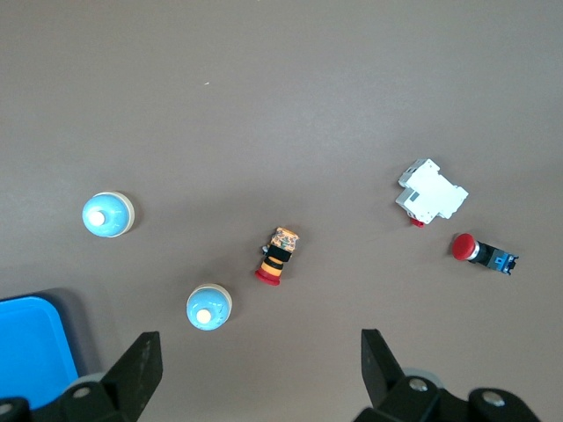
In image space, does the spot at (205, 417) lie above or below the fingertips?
Below
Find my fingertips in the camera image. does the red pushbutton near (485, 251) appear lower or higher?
Higher
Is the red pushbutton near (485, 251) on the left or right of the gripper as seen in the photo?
Right
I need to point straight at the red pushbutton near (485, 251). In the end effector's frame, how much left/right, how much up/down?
Right 28.8cm; down 2.8cm
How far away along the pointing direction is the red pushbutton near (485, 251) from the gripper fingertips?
Roughly 29.2cm
